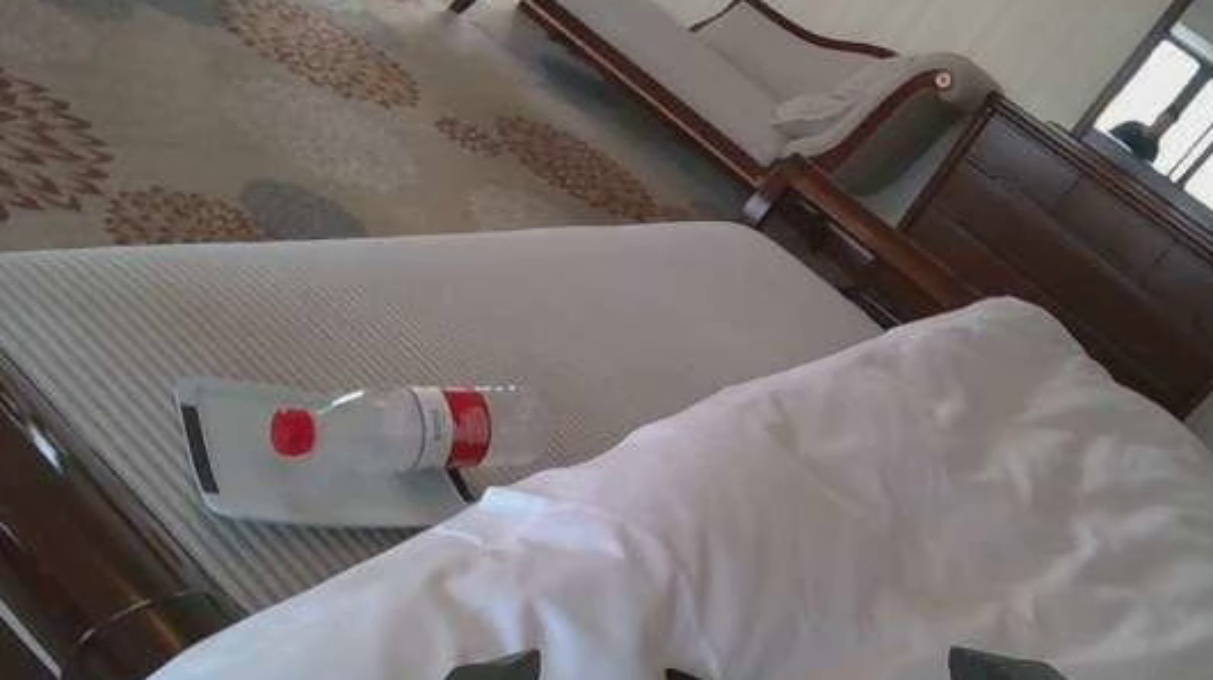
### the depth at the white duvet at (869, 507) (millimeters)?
Approximately 631 millimeters

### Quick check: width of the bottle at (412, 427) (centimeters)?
Approximately 6.0 centimeters

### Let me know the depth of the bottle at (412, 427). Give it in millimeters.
Approximately 644 millimeters

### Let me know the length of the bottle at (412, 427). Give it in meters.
Approximately 0.212 meters

